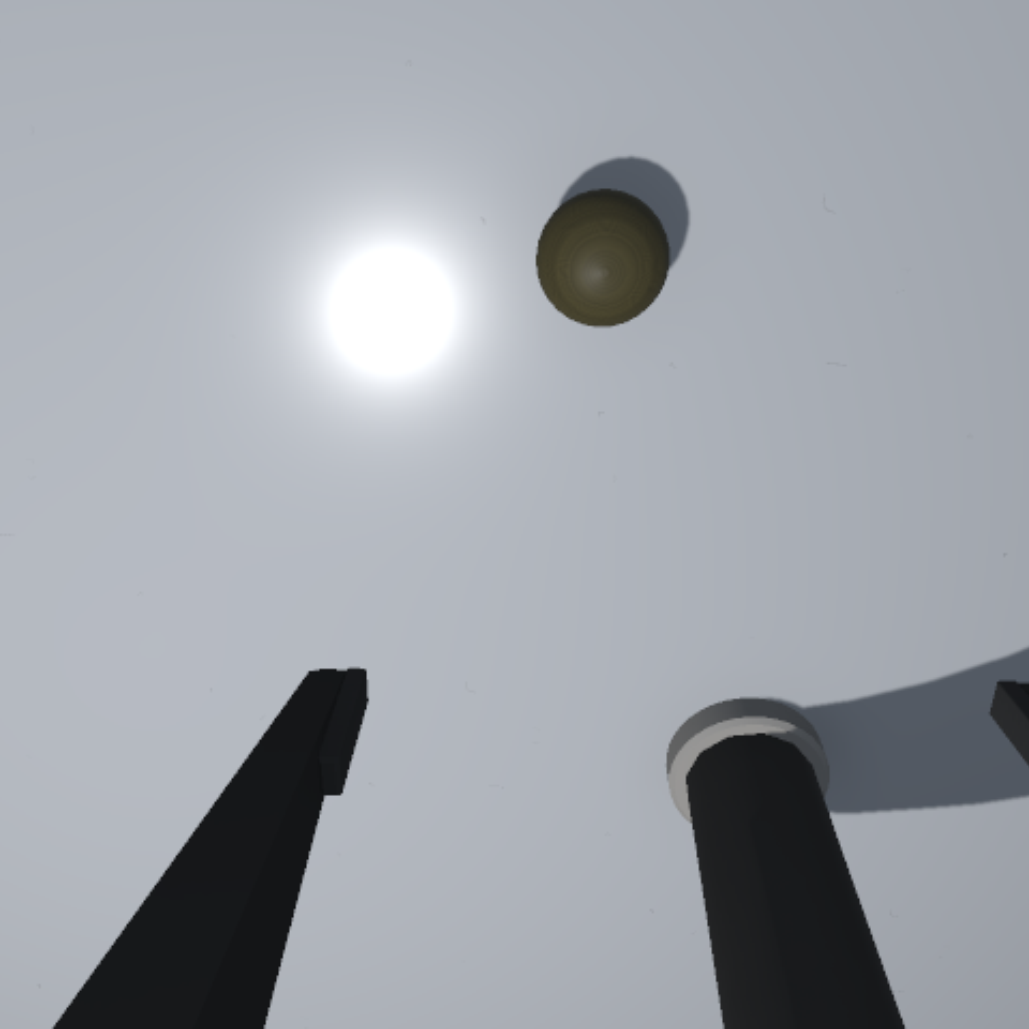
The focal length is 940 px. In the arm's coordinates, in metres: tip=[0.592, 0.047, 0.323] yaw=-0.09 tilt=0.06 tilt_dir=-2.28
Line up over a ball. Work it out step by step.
Ball: pixel (603, 258)
Spot straight below the gripper: (604, 257)
Gap right in the picture ~ 0.000 m
Gap up in the picture ~ -0.001 m
Picture right, in the arm's axes = (cos(yaw), sin(yaw)) = (cos(-0.09), sin(-0.09)) = (0.996, -0.090)
Picture up, in the arm's axes = (-sin(yaw), cos(yaw)) = (0.090, 0.996)
Move = gap right * picture right + gap up * picture up = 0.000 * (0.996, -0.090) + (-0.001) * (0.090, 0.996) = (0.000, -0.001) m
New position = tip + move = (0.592, 0.047) + (0.000, -0.001) = (0.592, 0.046) m
Distance to move = sqrt(0.000**2 + (-0.001)**2) = 0.001 m
Already lined up (within 0.02 m)? 0.001 < 0.02, so yes
